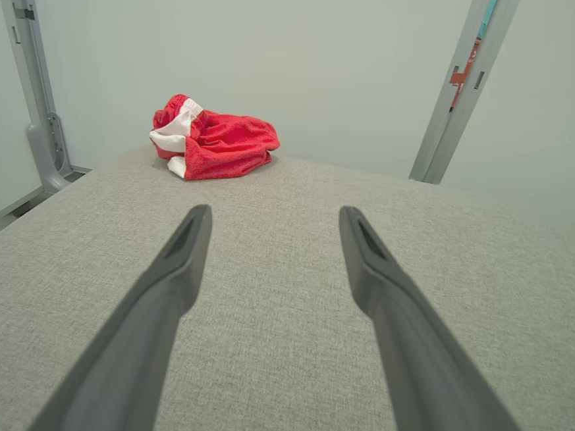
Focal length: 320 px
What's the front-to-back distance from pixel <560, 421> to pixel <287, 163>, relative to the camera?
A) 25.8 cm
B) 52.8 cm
A
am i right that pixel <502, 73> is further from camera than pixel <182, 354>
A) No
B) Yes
B
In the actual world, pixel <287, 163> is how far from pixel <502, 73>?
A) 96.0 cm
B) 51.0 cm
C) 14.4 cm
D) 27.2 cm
B
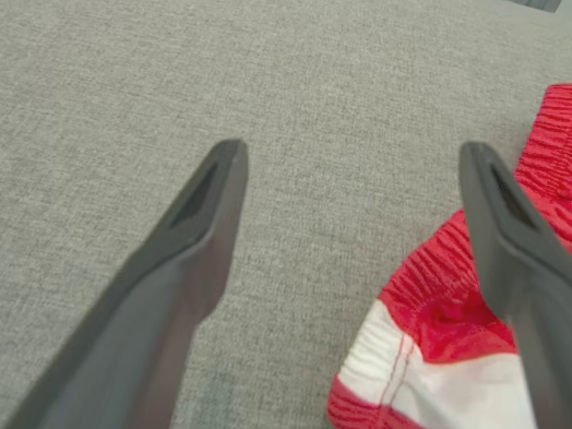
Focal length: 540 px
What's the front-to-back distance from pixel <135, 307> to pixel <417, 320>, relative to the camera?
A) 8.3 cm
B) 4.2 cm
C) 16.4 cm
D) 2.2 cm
A
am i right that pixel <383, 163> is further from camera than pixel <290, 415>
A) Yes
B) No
A
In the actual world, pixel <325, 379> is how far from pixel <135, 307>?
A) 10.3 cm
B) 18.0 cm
A
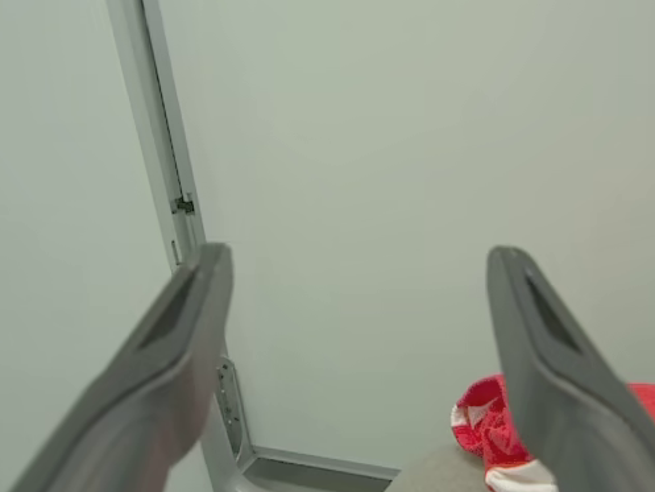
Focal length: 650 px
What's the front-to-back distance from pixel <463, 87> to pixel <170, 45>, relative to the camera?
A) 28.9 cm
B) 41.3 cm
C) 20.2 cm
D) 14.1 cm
D
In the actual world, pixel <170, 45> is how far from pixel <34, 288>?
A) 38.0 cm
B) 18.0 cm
A
